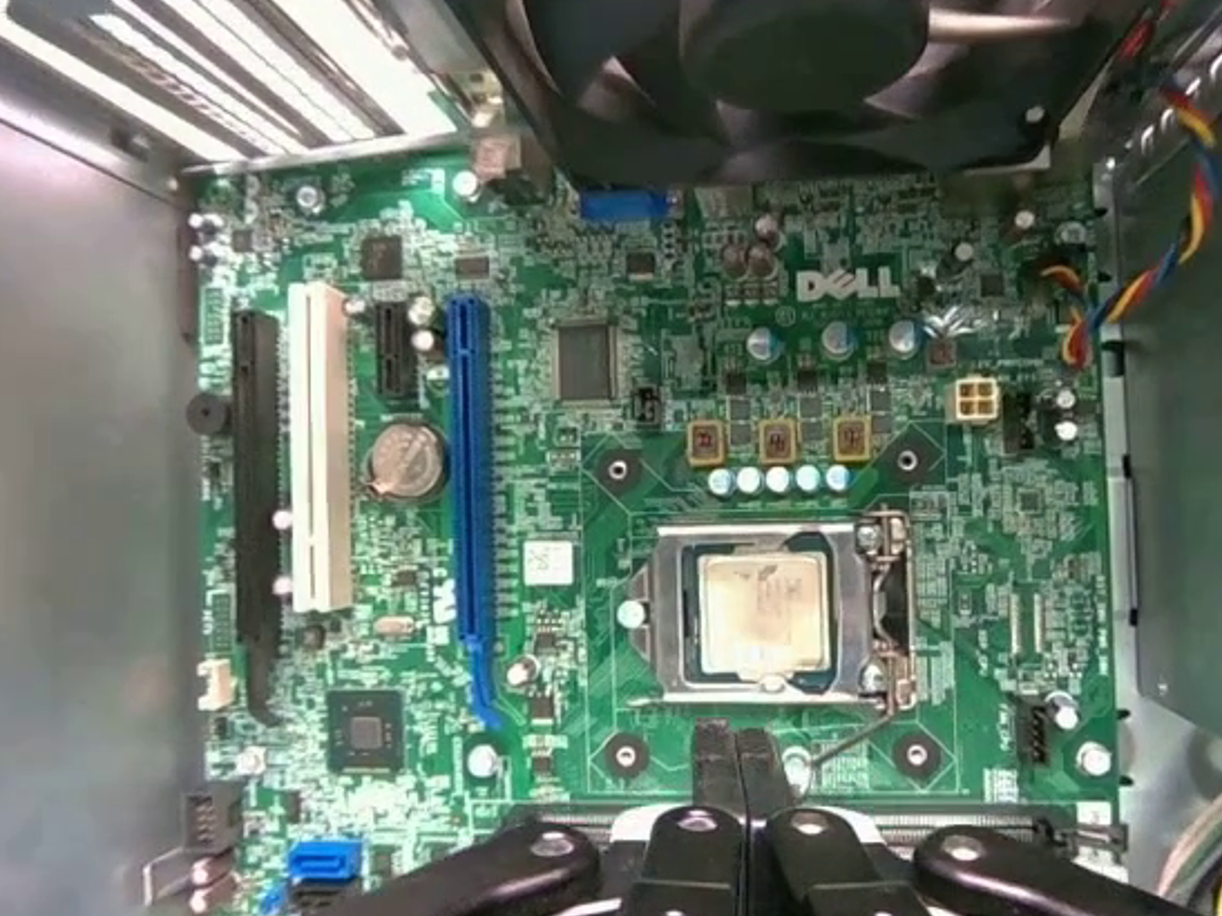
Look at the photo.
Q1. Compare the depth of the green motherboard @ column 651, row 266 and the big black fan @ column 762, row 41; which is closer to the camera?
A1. big black fan

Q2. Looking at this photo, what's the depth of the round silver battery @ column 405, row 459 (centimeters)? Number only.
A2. 23.7

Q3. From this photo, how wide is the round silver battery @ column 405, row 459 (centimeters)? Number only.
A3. 2.2

